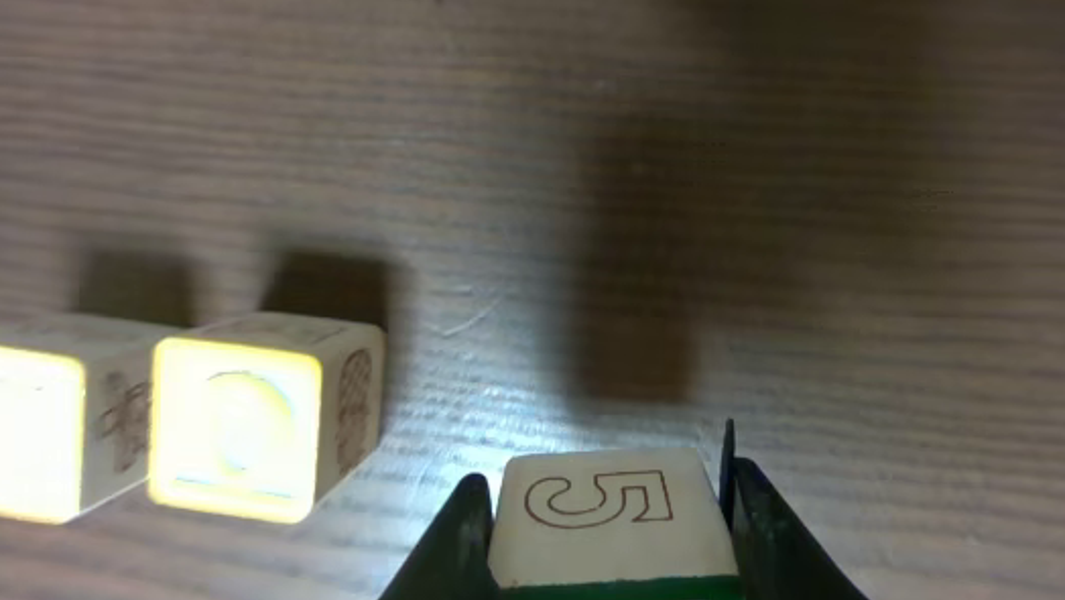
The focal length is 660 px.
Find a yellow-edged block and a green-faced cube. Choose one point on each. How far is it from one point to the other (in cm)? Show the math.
Yellow-edged block: at (267, 405), depth ~ 11.2 cm
Green-faced cube: at (614, 570), depth ~ 7.3 cm
Difference across the image ~ 5.9 cm
Depth difference = 11.2 - 7.3 = 3.9 cm
Total distance = sqrt(difference across the image**2 + depth difference**2) = sqrt(5.9**2 + 3.9**2) = 7.1 cm
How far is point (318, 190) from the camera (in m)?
0.137
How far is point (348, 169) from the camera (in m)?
0.136
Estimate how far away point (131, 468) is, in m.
0.124
